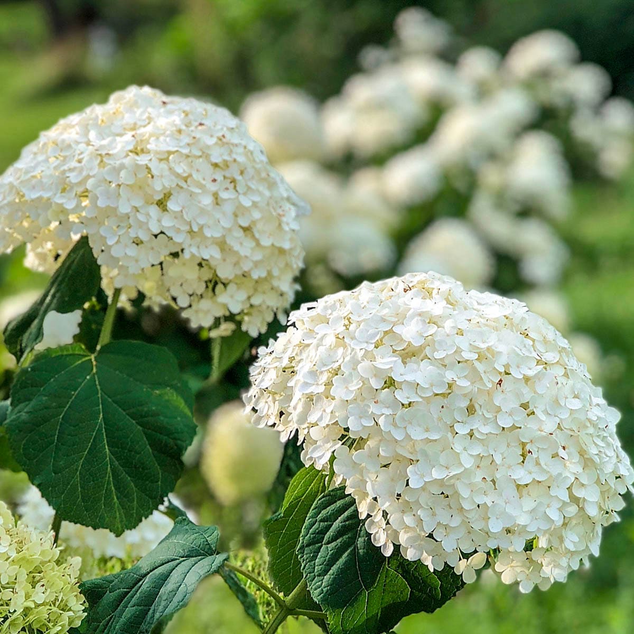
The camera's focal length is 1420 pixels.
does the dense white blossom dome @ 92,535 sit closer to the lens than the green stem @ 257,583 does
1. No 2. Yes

1

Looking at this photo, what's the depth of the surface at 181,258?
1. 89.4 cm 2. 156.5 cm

1

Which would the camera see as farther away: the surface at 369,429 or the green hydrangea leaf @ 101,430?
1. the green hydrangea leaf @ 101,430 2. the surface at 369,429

1

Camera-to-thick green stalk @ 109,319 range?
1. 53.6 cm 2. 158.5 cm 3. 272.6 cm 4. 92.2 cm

4

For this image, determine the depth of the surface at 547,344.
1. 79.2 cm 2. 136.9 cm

1

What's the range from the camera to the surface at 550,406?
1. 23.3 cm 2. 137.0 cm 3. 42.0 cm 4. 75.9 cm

4

